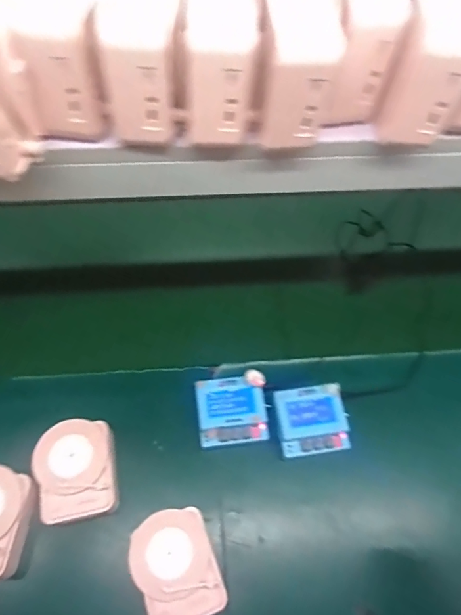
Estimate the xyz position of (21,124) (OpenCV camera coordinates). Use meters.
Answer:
(-0.153, -0.134, 0.320)

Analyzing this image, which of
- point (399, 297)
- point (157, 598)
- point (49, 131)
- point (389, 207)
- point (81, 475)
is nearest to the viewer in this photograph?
point (49, 131)

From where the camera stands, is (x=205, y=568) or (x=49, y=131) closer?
(x=49, y=131)

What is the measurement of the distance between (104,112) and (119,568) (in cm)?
58.7

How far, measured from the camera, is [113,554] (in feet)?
2.031

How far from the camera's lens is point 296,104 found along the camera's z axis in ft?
1.047

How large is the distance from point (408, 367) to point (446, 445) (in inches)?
5.21

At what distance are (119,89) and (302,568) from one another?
630mm

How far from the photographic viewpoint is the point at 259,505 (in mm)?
643

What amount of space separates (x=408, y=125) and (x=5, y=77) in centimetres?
29.7

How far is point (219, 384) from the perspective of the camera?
685 mm

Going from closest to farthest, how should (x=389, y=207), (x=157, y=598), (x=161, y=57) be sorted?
(x=161, y=57) < (x=157, y=598) < (x=389, y=207)

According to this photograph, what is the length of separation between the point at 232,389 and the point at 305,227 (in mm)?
464

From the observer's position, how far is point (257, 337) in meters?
0.963

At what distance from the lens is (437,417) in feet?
2.321

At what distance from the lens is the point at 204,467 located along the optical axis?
0.649m

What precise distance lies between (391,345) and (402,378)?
13.3 centimetres

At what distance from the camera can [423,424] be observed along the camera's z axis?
27.66 inches

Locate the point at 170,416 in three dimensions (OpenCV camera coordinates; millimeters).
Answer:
(-96, 174, 695)

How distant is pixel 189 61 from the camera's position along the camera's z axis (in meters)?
0.292

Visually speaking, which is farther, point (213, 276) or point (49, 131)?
point (213, 276)

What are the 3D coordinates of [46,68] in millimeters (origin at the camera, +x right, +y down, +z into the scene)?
(-129, -168, 307)

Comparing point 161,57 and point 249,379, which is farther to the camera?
point 249,379
